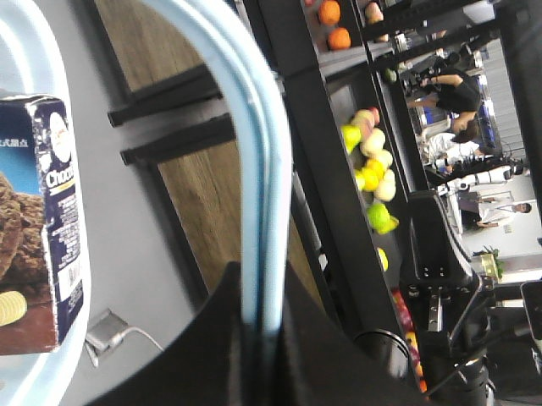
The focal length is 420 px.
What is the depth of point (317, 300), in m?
0.591
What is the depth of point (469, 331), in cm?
34.2
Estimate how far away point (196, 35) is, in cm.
8.2
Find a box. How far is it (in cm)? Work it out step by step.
Pixel: (40, 275)
Endpoints: (41, 95), (41, 351)
Span in pixels = 351 − 95 = 256 px
Actual span ≈ 13.4 cm
Depth = focal length × actual span / span in pixels = 420 × 13.4 / 256 = 22.0 cm
